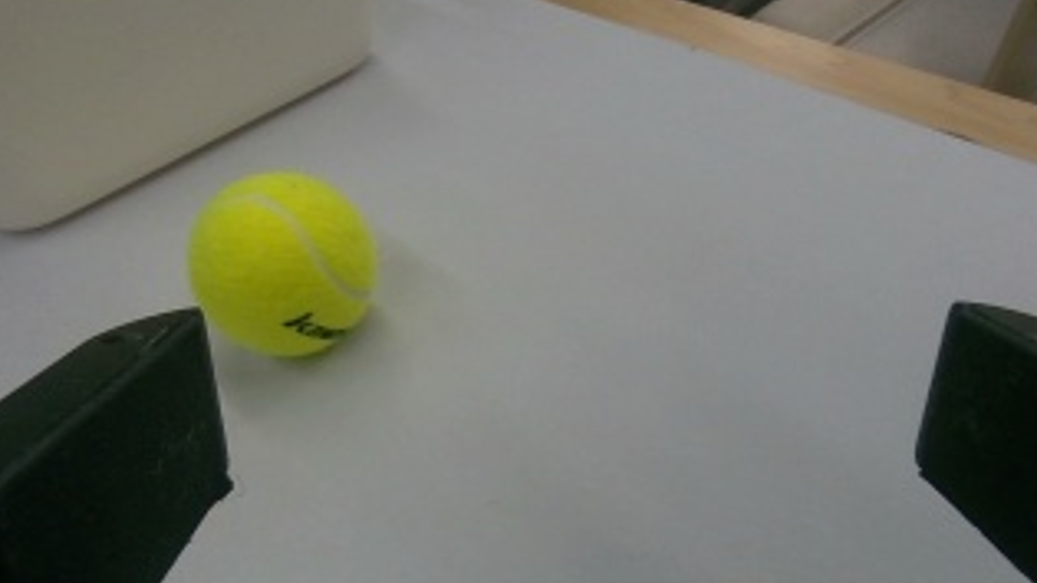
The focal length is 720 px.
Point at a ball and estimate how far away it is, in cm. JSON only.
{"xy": [281, 265], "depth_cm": 23.5}
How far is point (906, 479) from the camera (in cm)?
22.9
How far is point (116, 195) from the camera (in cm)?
35.6
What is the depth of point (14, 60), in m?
0.290
